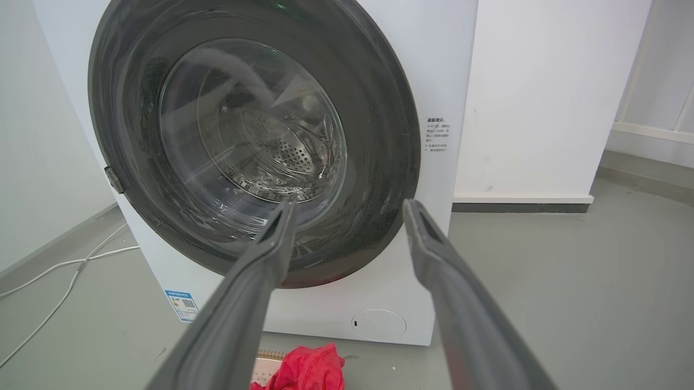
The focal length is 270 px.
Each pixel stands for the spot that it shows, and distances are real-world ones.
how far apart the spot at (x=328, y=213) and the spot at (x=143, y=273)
84.2 cm

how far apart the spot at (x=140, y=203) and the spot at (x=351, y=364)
52.2 cm

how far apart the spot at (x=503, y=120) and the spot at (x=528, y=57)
19.1 cm

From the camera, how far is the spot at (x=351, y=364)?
57.2 cm

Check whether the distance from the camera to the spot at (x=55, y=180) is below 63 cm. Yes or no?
no

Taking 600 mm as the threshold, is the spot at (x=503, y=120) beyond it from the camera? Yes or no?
yes

